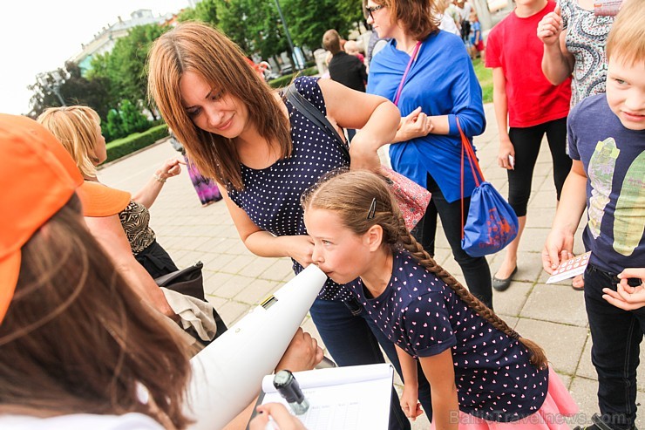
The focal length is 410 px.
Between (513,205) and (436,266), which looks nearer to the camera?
(436,266)

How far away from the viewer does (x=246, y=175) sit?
1.73m

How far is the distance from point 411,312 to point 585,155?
0.87 meters

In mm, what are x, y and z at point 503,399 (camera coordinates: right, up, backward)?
(681, -696, -1541)

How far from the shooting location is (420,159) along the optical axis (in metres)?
2.34

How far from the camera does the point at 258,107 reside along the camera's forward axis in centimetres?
164

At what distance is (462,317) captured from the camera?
4.76ft

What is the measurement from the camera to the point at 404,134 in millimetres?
2246

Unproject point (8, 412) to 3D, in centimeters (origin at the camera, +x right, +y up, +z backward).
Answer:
(-50, -31, -65)

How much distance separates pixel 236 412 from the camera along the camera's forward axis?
1122mm

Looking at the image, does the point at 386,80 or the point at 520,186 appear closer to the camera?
the point at 386,80

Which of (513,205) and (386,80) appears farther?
(513,205)

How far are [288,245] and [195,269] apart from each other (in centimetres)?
86

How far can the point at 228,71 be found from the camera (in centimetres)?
156

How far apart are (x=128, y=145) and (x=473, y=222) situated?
28.3m

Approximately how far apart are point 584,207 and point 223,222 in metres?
6.02

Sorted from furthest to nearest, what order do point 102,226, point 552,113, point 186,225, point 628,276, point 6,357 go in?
1. point 186,225
2. point 552,113
3. point 102,226
4. point 628,276
5. point 6,357

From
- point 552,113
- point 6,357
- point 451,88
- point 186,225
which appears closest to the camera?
point 6,357

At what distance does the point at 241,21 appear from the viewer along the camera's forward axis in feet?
139

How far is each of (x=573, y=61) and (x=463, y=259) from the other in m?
1.22

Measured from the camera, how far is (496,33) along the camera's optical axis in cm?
283

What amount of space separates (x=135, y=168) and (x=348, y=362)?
18.2m

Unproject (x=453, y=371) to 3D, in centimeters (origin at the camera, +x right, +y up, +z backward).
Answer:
(46, -55, -142)
